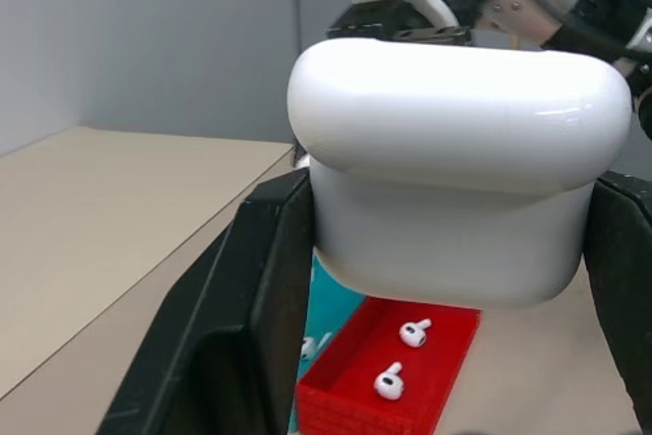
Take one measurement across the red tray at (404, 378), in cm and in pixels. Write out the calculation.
Physical span ≈ 7.8 cm
Endpoints: (328, 346), (447, 396)
Span in the image = sqrt((447 - 328)^2 + (396 - 346)^2) = 129 px
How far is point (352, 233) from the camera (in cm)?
9.3
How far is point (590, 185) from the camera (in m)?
0.088
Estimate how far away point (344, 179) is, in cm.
8.9
